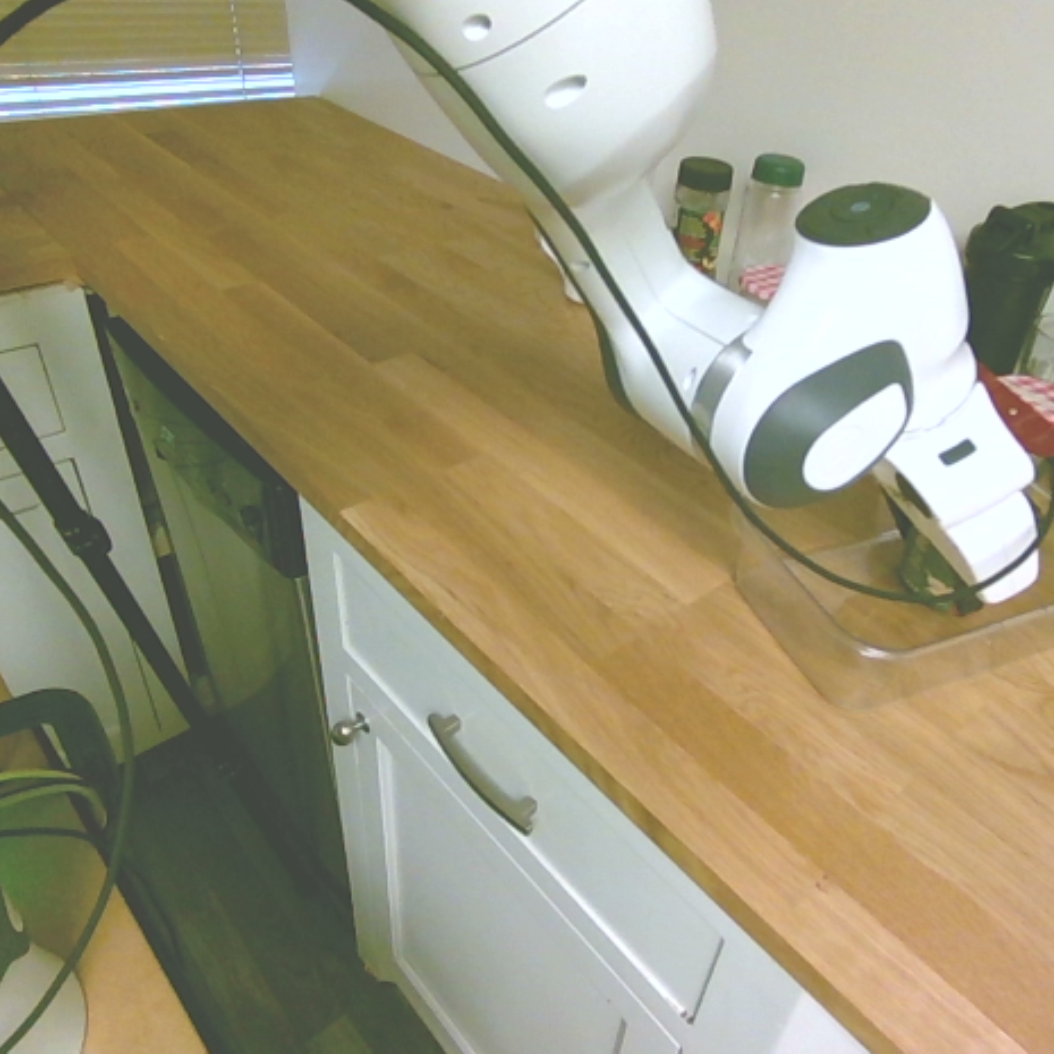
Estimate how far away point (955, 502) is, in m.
0.508
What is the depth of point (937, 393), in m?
0.504
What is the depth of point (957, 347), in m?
0.489
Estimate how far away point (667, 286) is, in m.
0.516
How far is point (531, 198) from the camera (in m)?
0.363
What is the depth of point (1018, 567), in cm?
53.7
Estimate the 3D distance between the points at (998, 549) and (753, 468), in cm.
17.4
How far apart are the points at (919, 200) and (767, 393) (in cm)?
12.4
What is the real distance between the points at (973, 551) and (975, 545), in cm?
0.4
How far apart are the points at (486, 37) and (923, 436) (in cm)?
34.3
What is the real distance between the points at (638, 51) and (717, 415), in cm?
20.7
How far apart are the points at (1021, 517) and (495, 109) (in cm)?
38.0
